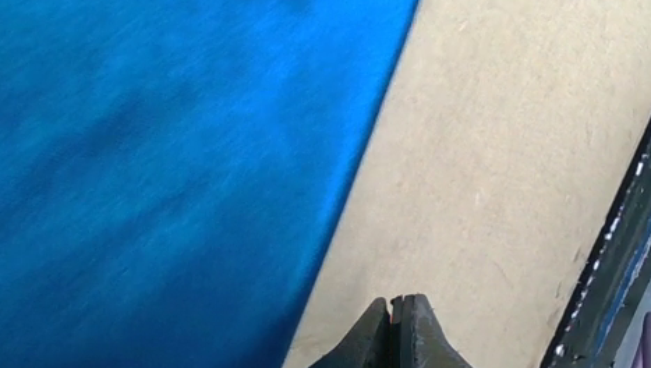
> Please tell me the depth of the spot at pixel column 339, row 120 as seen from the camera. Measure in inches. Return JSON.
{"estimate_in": 5.5}
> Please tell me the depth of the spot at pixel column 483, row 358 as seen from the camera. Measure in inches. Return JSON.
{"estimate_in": 9.9}
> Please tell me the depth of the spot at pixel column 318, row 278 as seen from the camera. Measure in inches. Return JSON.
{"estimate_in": 6.3}
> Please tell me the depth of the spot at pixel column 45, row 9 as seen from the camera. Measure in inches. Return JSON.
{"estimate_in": 3.7}
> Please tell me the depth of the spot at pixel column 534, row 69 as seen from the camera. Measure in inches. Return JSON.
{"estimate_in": 7.8}
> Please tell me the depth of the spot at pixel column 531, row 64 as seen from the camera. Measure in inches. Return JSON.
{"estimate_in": 7.6}
